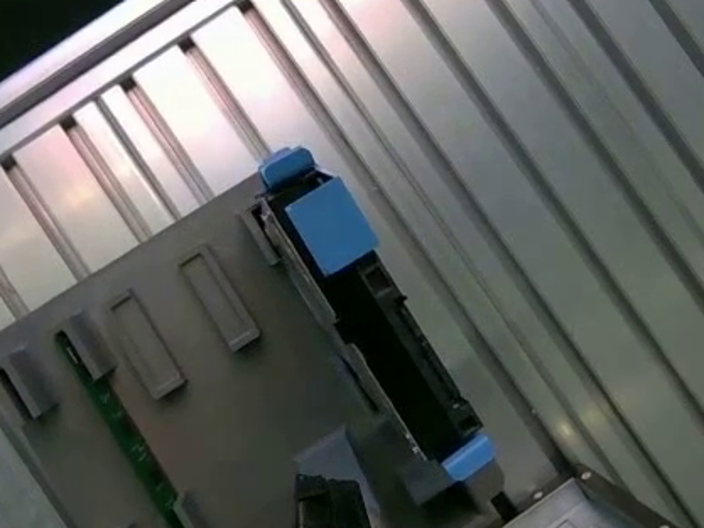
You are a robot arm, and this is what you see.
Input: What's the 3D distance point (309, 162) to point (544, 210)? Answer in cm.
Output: approx. 21.5 centimetres
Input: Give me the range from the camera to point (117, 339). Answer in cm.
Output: approx. 34.6 centimetres
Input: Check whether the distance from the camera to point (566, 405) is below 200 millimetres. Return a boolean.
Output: false
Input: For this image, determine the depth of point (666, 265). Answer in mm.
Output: approx. 393 millimetres
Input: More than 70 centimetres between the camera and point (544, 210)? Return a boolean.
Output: false
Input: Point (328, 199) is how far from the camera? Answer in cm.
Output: approx. 21.1 centimetres
